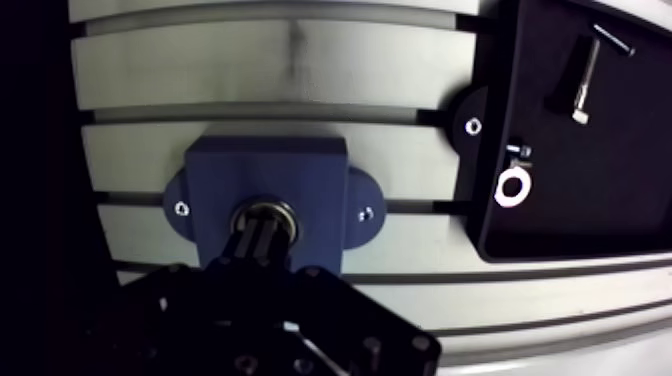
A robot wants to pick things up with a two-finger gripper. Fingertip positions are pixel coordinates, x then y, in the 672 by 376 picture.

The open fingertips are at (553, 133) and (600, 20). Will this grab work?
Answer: Yes

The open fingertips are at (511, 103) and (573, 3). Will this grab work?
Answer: No

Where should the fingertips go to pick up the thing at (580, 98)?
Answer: [[560, 64], [595, 88]]

